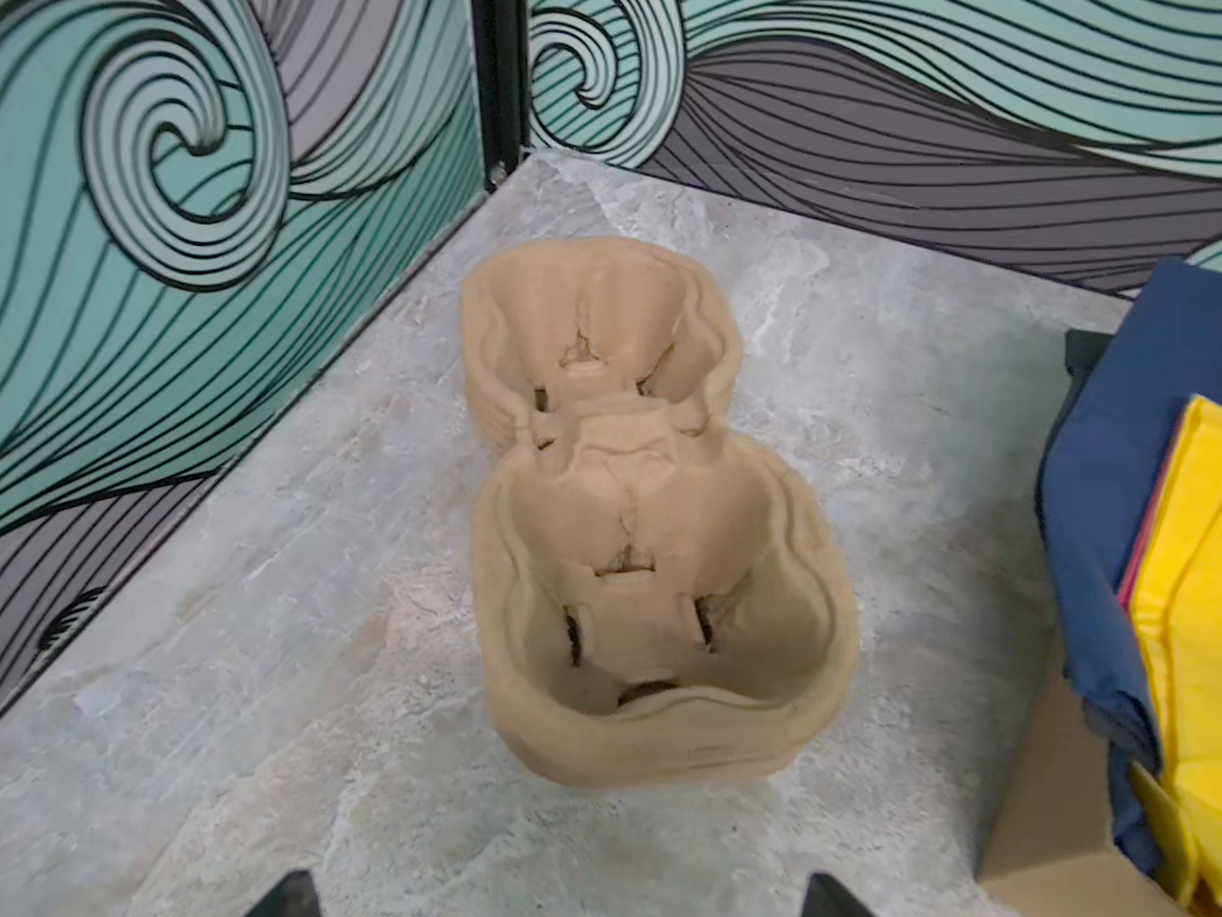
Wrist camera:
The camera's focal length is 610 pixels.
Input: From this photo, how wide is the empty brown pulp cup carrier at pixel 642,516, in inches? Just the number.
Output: 4.1
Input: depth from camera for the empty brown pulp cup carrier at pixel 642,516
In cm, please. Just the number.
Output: 20.8
